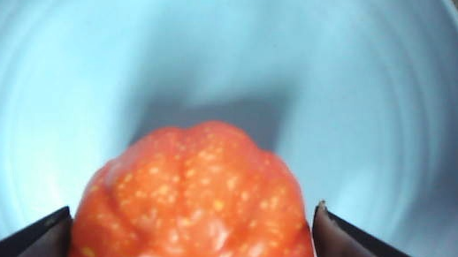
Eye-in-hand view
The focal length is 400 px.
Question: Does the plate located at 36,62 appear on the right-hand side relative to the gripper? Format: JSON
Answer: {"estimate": false}

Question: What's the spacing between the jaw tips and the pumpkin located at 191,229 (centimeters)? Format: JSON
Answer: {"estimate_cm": 3}

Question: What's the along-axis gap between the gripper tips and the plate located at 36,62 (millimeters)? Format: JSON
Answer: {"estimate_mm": 39}

